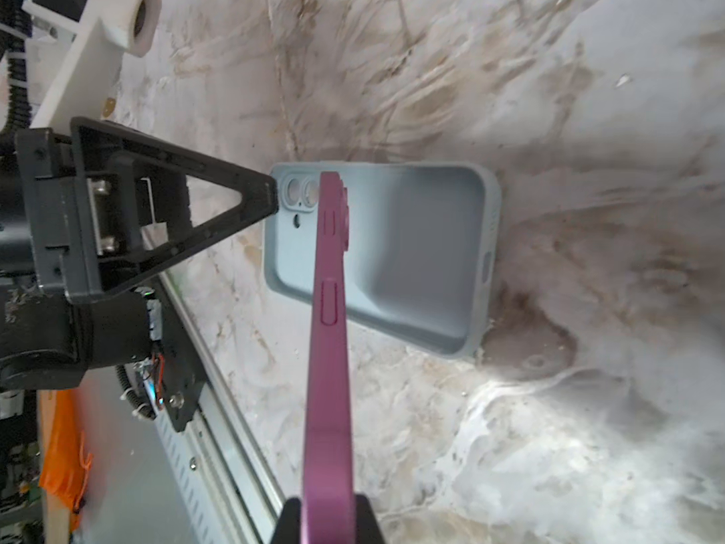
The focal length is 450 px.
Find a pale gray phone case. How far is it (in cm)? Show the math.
Position in the image: (423, 209)
Edges: (371, 327), (388, 164)
Span in the image = √((388 − 371)² + (327 − 164)²) = 164 px
True span ≈ 7.4 cm
Depth = focal length × true span ÷ span in the image = 450 × 7.4 ÷ 164 = 20.3 cm
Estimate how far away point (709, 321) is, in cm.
12.7
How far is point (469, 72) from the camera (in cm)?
18.3
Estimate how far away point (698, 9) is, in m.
0.13
